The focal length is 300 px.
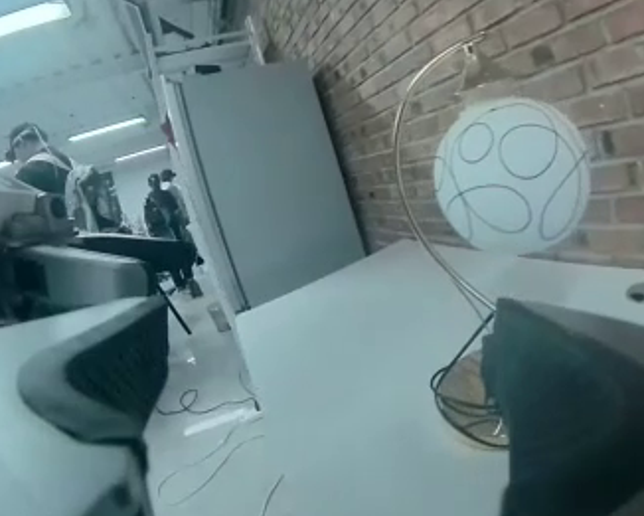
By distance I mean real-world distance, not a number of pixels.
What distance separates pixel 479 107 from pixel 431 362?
389 millimetres

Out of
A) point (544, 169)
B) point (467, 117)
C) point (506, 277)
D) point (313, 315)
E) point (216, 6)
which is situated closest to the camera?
point (544, 169)

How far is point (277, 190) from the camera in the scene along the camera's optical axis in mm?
1005

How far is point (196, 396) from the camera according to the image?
1.703 meters

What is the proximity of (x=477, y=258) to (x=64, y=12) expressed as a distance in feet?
7.949

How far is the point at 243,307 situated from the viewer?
1.043 metres

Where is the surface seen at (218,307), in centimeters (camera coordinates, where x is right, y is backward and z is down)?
(-82.0, -241.6, 41.7)

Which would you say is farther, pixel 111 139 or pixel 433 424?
pixel 111 139

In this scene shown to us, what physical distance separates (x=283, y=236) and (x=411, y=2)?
2.682 feet

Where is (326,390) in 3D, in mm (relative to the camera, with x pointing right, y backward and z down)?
(7, -493, 214)

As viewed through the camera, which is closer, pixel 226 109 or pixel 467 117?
pixel 467 117

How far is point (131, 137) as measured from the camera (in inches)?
118.32

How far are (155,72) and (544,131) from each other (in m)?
1.647

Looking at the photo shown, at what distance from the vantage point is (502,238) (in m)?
0.202

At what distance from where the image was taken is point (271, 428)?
451 mm

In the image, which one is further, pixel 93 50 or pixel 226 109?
pixel 93 50

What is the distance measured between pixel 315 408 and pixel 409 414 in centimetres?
14.3

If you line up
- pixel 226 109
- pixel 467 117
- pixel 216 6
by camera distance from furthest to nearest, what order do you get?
pixel 216 6
pixel 226 109
pixel 467 117

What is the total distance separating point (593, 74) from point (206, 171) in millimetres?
1009

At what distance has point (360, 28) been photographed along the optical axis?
709 millimetres

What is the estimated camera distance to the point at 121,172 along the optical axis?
292.3 cm

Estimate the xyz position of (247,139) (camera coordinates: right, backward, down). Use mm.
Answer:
(-255, -931, -387)

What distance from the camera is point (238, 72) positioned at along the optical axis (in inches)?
34.12
